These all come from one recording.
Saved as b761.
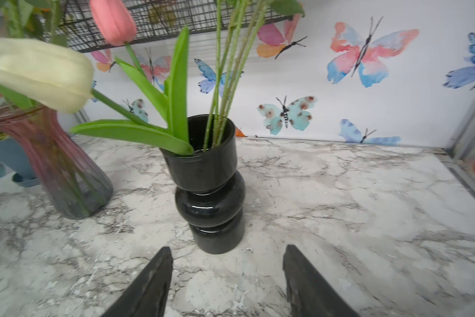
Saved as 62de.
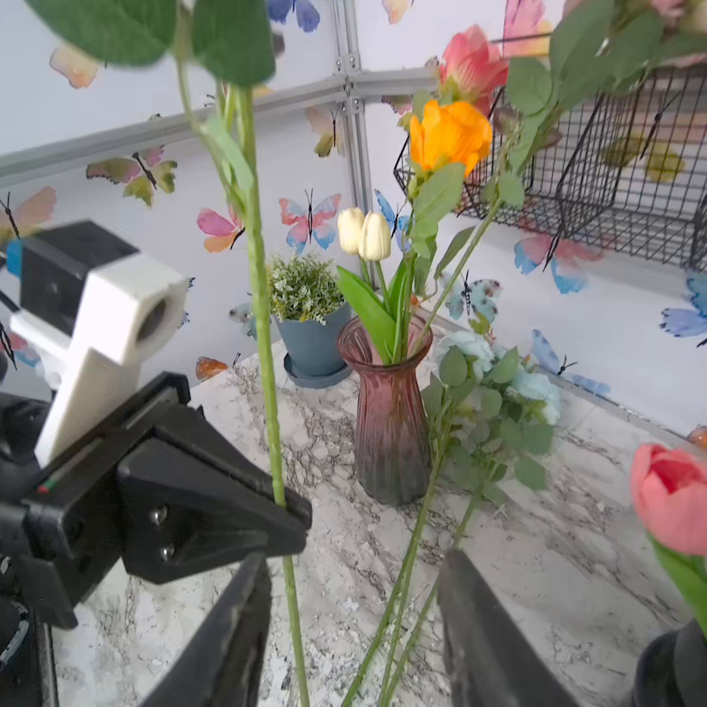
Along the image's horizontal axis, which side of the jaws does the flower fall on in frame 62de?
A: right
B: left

A

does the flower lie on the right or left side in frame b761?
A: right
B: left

B

